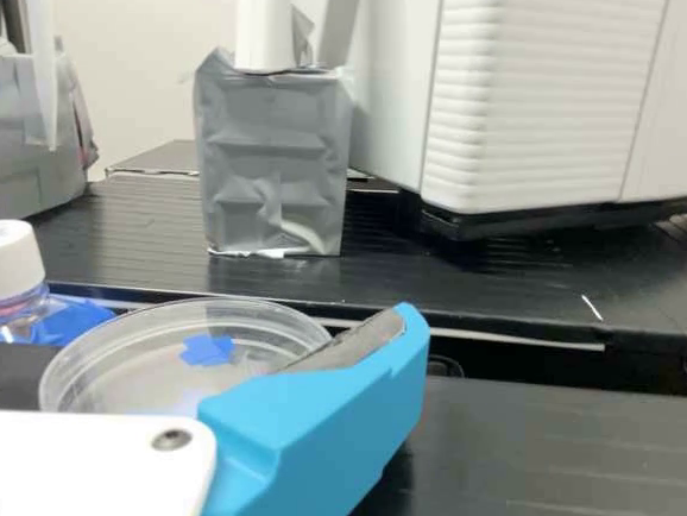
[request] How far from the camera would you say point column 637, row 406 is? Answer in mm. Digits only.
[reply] 183
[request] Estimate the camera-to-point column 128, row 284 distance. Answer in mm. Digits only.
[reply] 293
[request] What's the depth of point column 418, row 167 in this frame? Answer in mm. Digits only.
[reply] 322
